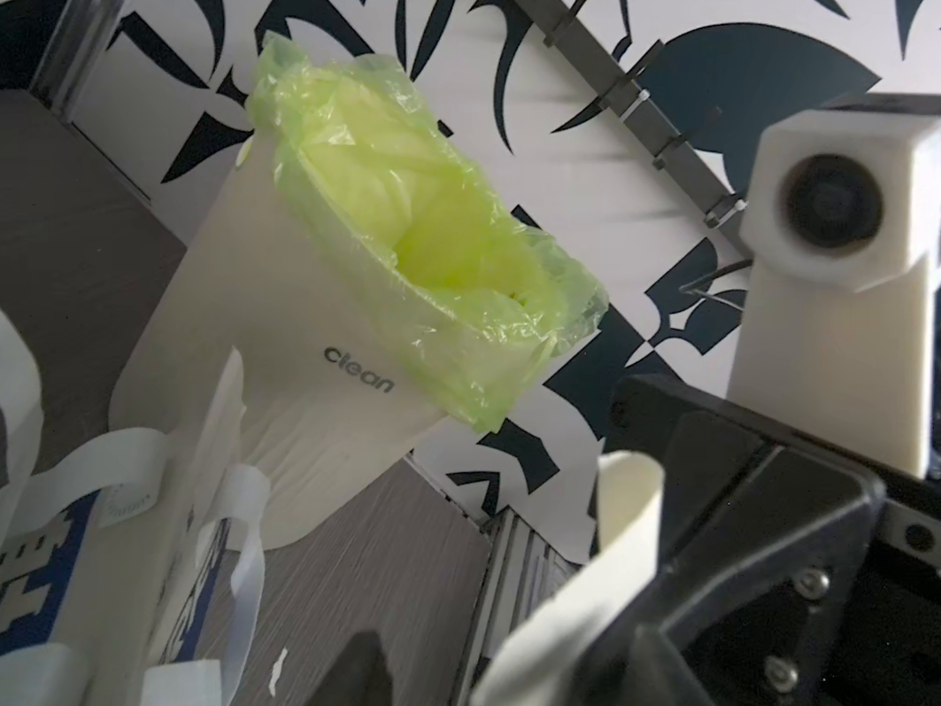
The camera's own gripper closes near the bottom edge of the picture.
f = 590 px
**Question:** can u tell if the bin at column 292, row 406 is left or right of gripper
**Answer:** left

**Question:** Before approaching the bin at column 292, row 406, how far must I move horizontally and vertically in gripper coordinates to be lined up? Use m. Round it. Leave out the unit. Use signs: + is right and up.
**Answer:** (-0.13, -0.13)

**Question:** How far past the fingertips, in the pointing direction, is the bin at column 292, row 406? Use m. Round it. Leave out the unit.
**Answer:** 0.27

